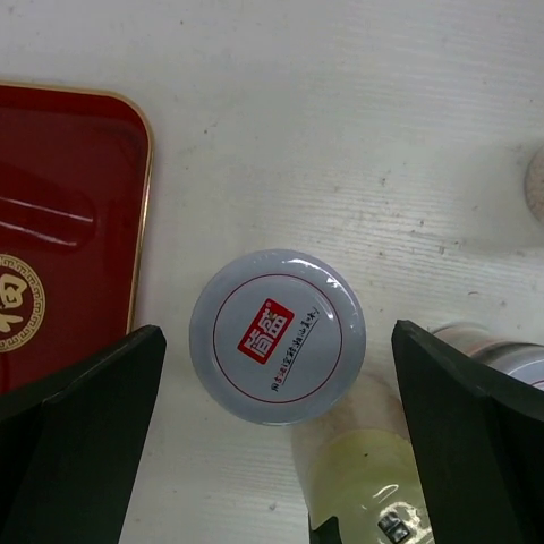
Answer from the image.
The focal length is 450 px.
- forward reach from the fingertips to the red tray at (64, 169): 0.127m.
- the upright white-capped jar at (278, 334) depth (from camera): 0.154m.
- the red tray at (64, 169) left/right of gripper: Left.
